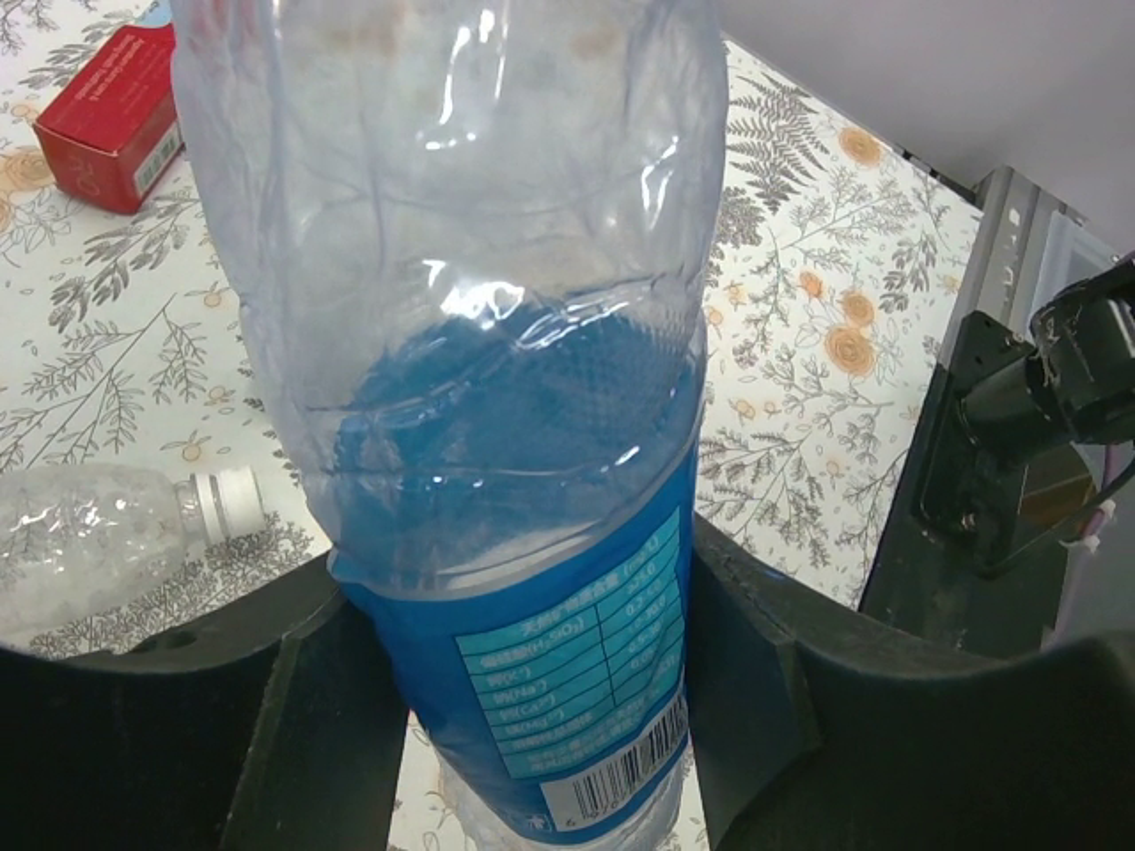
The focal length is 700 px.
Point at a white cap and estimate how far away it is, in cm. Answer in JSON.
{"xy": [226, 495], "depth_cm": 29.0}
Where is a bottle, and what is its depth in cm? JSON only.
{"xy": [93, 532], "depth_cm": 27.5}
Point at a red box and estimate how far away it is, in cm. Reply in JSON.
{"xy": [109, 133], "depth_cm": 34.1}
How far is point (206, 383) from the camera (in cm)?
35.2
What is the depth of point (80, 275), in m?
0.356
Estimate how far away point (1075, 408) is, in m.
0.382
